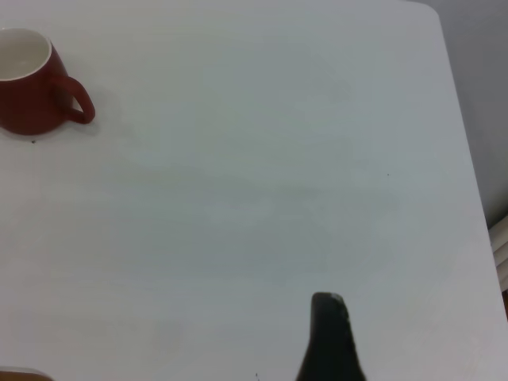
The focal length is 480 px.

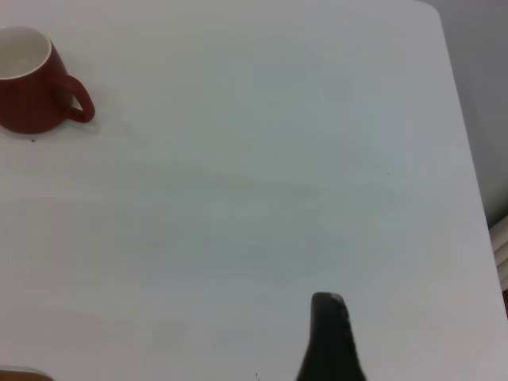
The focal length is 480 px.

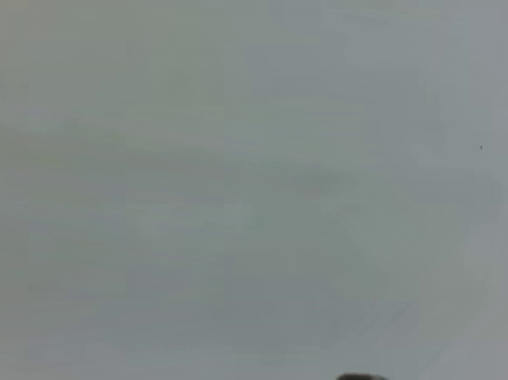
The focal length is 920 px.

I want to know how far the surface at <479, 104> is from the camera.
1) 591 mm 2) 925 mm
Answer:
1
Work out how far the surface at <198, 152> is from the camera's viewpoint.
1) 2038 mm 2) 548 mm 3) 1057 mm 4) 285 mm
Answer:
2
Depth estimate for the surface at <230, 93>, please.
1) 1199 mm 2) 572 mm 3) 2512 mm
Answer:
2
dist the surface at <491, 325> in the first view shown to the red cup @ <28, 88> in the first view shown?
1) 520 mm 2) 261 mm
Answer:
1
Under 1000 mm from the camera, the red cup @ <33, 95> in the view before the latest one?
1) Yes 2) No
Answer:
1
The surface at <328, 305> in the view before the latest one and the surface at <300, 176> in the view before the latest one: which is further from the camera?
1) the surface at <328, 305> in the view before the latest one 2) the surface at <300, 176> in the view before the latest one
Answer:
2
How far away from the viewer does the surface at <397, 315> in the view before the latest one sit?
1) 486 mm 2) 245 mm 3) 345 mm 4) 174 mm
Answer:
1
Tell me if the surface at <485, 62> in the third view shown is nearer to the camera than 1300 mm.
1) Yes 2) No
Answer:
1
